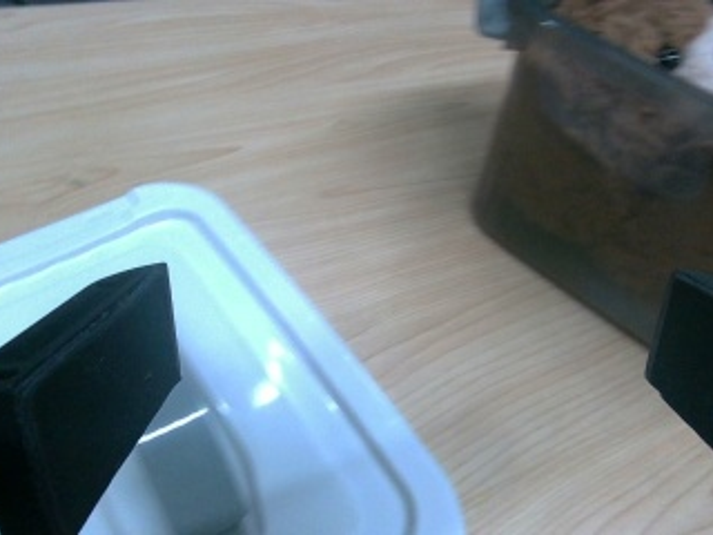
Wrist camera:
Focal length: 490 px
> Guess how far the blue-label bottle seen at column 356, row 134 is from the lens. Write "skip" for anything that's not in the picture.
skip
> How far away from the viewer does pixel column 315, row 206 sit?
roughly 28.5 centimetres
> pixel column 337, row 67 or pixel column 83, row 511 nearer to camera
pixel column 83, row 511
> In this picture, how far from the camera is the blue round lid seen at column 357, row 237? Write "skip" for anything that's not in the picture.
skip
